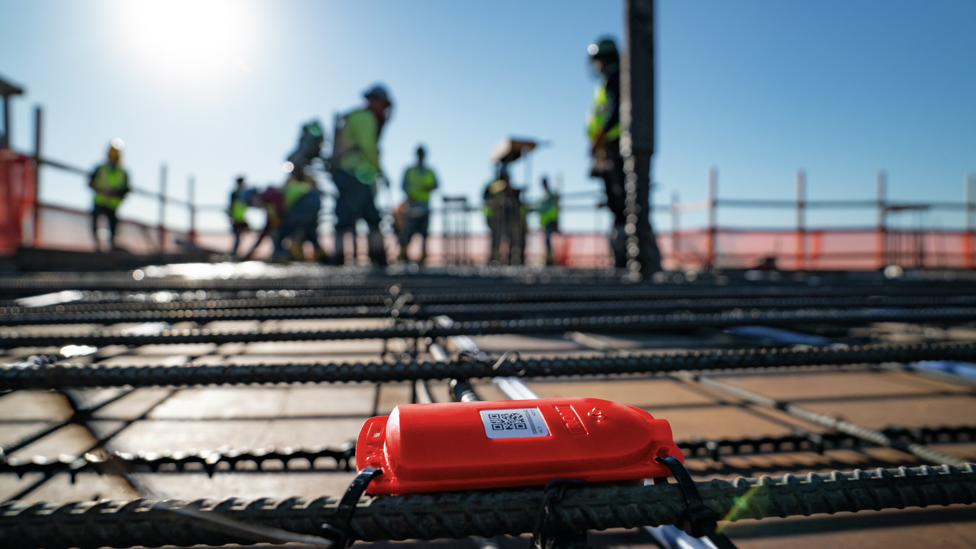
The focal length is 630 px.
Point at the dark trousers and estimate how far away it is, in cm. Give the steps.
Pixel: (621, 216)
Edges: (614, 141), (645, 273)
Size in the image = √((645 - 614)² + (273 - 141)²) = 136 px
True size ≈ 95.9 cm
Distance from the camera = focal length × true size / size in the image = 630 × 95.9 / 136 = 444.2 cm
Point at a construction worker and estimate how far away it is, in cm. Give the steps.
Pixel: (614, 159)
Edges: (594, 44), (645, 271)
Size in the image = √((645 - 594)² + (271 - 44)²) = 233 px
True size ≈ 163.1 cm
Distance from the camera = focal length × true size / size in the image = 630 × 163.1 / 233 = 441.0 cm
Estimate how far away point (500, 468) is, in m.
1.093
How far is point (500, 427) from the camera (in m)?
1.106
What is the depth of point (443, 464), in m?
1.088
